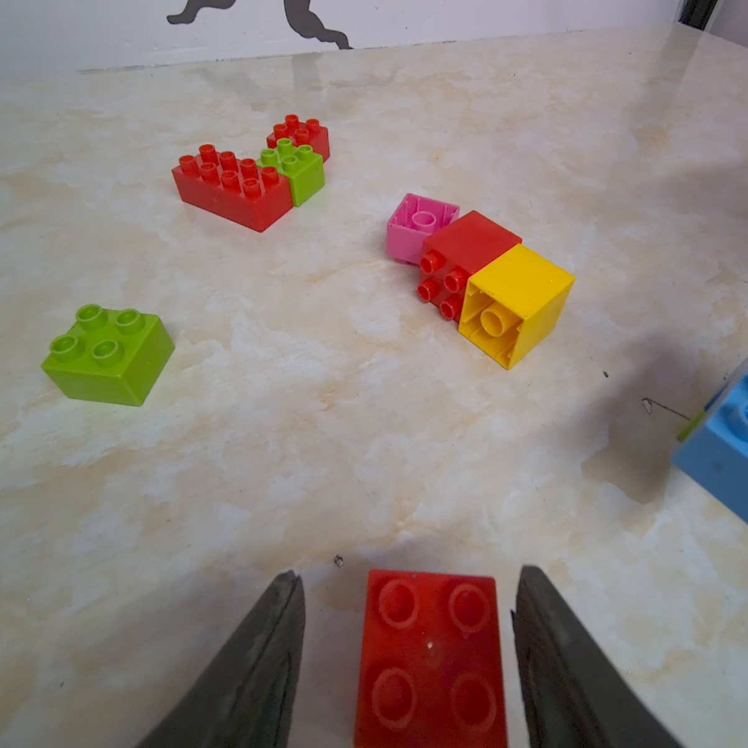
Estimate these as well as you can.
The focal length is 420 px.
Which is farther from the fingertips of the gripper in this image, the red lego brick near (x=429, y=687) or the red four-stud plastic brick near (x=470, y=242)?
red four-stud plastic brick
Thinking about the green brick near (x=105, y=362), would the red lego brick near (x=429, y=687) need to go farther away from the camera or closer to the camera to end up in the same spot?
farther
To bring the green brick near (x=105, y=362) to the red four-stud plastic brick near (x=470, y=242), should the robot move it toward the left or the right side of the image?
right
To get to the red four-stud plastic brick near (x=470, y=242), what vertical direction in the photo does the green brick near (x=105, y=362) need to move in?
up
